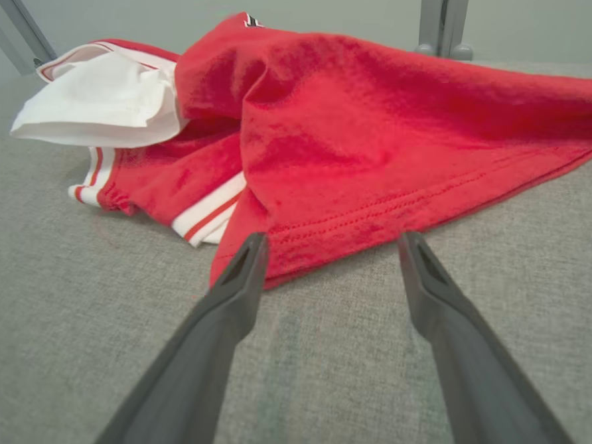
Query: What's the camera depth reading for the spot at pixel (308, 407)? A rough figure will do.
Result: 0.11 metres
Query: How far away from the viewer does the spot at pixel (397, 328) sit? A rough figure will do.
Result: 0.12 metres
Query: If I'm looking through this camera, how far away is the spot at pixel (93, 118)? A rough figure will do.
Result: 0.19 metres
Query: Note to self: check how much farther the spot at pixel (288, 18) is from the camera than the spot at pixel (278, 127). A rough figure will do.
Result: 0.48 metres
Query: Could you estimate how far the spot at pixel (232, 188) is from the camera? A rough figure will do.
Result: 0.18 metres
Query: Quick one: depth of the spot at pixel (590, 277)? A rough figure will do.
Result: 0.12 metres
